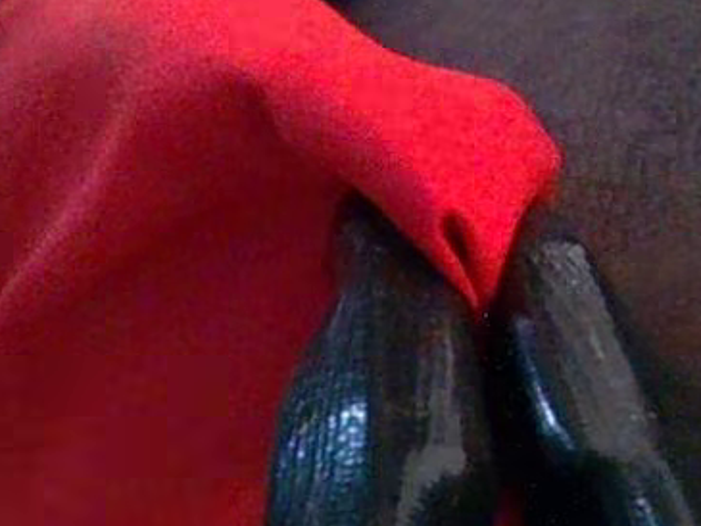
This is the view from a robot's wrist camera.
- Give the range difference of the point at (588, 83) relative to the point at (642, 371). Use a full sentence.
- The point at (588, 83) sits deeper in the scene than the point at (642, 371), by 138 mm.
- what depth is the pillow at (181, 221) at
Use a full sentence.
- Relative to the camera, the pillow at (181, 221) sits at a depth of 115 mm.
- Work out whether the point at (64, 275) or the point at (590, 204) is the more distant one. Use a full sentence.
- Comparing how far the point at (64, 275) and the point at (590, 204) are from the camera, the farther is the point at (590, 204).
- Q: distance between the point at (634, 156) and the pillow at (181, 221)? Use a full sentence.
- The segment joining the point at (634, 156) and the pillow at (181, 221) has a length of 120 mm.
